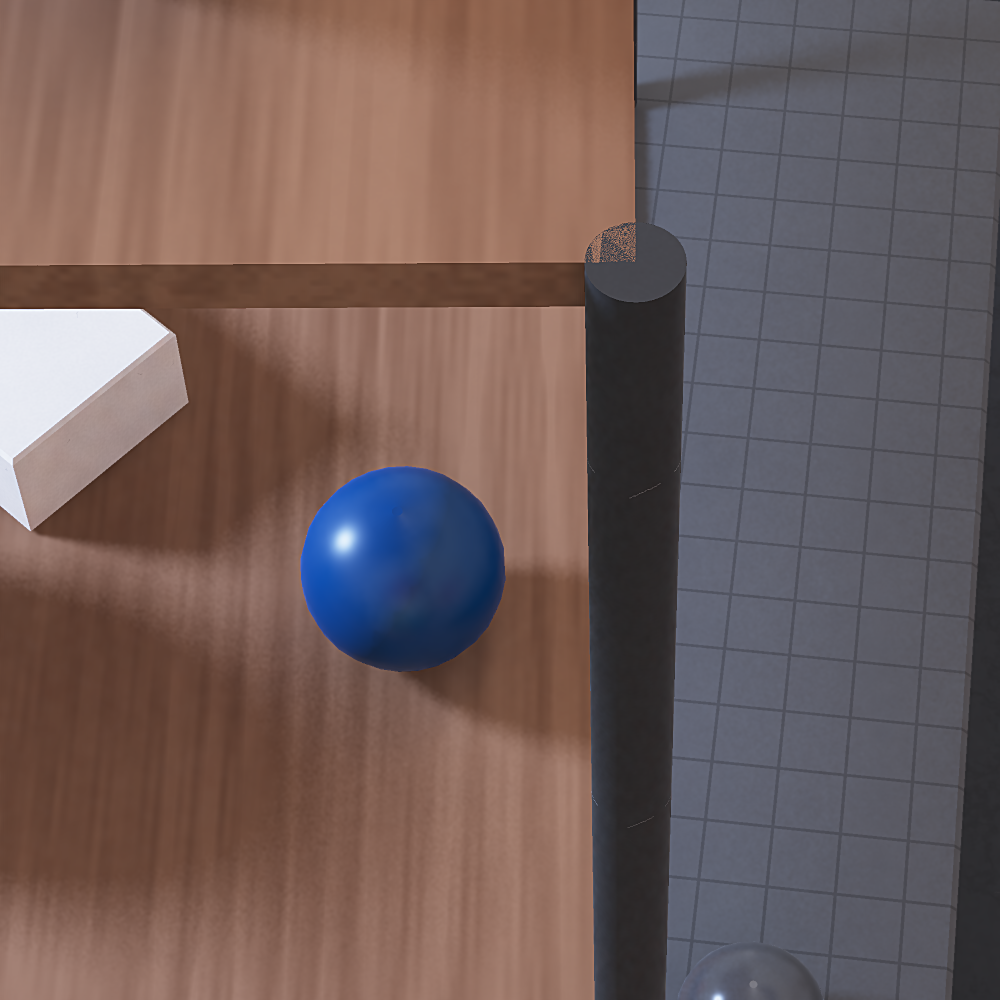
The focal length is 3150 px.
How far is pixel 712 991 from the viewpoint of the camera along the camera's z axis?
88.0cm

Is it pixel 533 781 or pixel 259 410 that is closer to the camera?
pixel 533 781

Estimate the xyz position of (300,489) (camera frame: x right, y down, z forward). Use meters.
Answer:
(-0.044, -0.002, 0.696)

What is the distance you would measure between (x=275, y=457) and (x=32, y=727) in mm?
84

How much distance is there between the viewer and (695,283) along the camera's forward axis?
1.072 meters

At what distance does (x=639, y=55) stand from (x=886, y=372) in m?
0.164

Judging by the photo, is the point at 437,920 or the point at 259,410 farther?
the point at 259,410

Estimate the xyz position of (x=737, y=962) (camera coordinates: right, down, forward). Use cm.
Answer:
(6.7, 13.0, 88.3)

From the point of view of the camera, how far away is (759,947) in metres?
0.890

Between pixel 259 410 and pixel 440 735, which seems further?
pixel 259 410

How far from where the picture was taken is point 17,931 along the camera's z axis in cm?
63.7

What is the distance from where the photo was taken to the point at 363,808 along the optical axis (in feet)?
2.134

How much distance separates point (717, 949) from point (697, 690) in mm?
109

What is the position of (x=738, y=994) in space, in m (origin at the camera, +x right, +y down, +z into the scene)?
(0.066, 0.138, 0.876)

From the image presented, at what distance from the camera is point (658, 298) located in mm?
389

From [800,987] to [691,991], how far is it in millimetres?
31

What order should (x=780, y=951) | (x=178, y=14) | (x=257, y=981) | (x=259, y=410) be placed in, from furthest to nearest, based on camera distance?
(x=780, y=951), (x=259, y=410), (x=257, y=981), (x=178, y=14)

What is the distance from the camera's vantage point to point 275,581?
683 mm

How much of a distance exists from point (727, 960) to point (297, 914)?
273mm

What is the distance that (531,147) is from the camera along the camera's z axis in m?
0.404

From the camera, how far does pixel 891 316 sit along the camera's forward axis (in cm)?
106.2

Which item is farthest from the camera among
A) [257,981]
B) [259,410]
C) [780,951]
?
[780,951]

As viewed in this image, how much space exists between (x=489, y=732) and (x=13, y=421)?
0.402 ft
